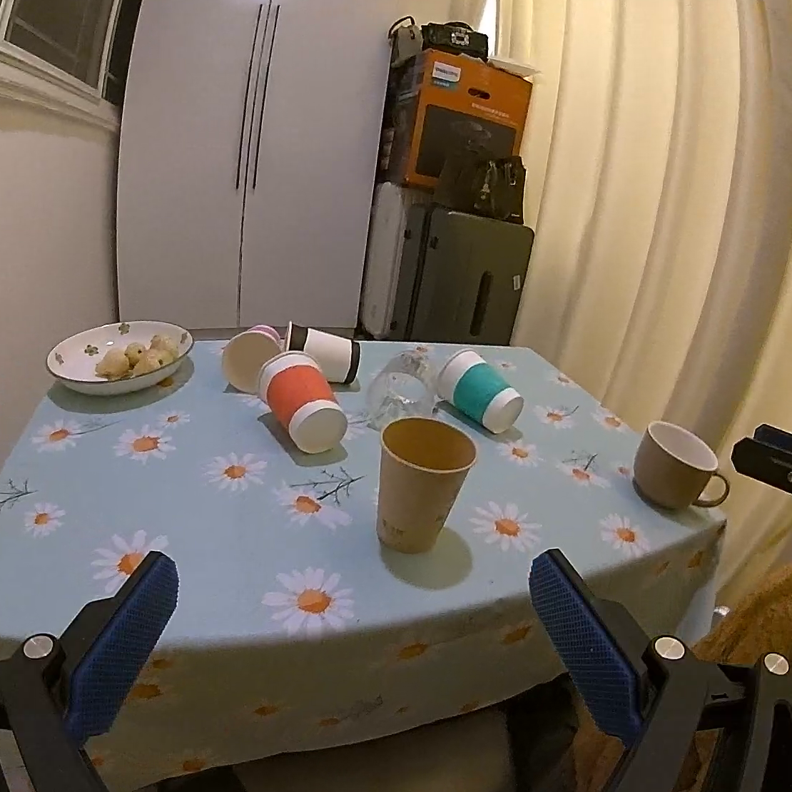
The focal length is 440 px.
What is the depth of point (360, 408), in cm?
52.1
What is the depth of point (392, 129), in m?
1.425
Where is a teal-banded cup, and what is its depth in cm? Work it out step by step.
Position in the image: (471, 382)
Opposite edges: (445, 365), (517, 418)
Size in the image = √((517 - 445)² + (418 - 365)²) = 89 px
True size ≈ 10.6 cm
Distance from the camera = focal length × true size / size in the image = 440 × 10.6 / 89 = 52.4 cm
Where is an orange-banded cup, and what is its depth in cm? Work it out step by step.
Position in the image: (297, 392)
Opposite edges: (276, 418), (330, 387)
Size in the image = √((330 - 276)² + (418 - 387)²) = 62 px
True size ≈ 6.0 cm
Distance from the camera = focal length × true size / size in the image = 440 × 6.0 / 62 = 42.6 cm
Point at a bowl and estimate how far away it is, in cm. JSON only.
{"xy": [75, 356], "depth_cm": 52.1}
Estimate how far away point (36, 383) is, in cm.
89.6
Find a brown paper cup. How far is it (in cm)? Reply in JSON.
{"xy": [424, 482], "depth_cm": 28.6}
